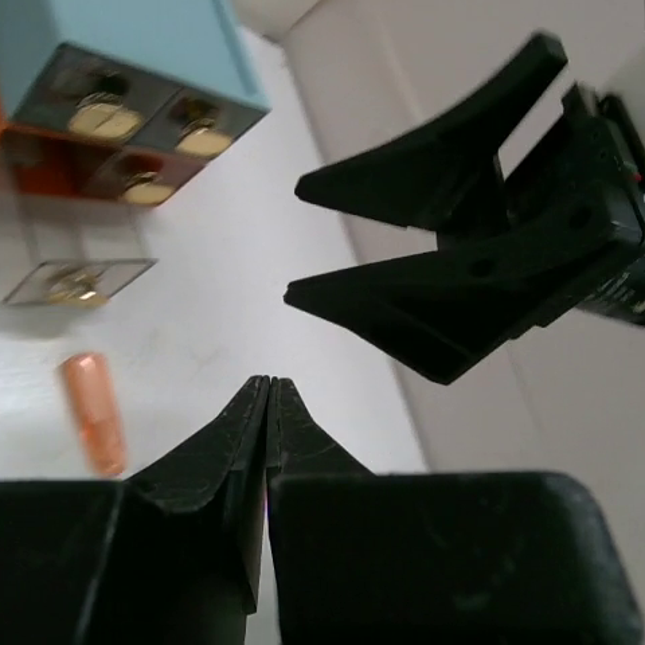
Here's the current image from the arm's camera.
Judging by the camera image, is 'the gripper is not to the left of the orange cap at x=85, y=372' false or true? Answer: true
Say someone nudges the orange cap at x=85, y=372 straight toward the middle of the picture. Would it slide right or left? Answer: right
